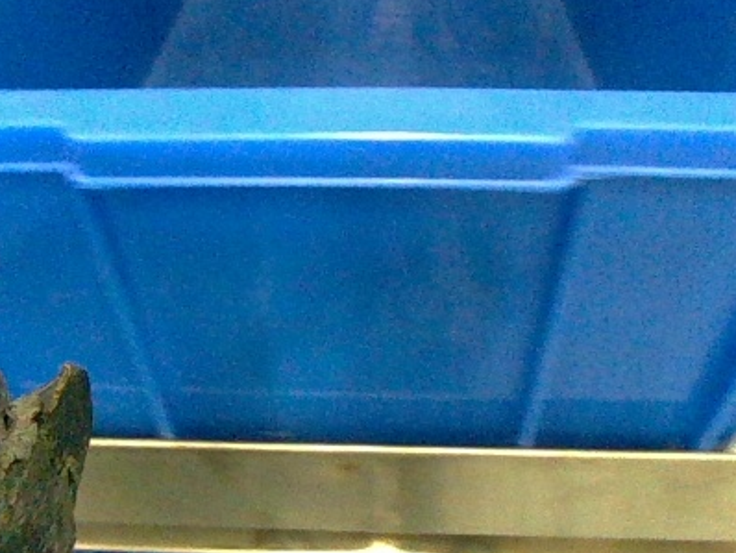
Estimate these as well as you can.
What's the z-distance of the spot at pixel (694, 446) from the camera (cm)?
About 26.3 cm.
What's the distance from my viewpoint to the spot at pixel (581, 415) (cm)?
Looks like 25.6 cm.
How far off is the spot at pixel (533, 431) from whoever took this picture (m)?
Close to 0.259 m.
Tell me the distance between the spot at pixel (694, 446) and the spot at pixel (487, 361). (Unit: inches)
I get 3.5 in.
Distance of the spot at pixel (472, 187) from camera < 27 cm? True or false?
True.
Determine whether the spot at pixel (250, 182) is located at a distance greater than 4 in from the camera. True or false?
True.
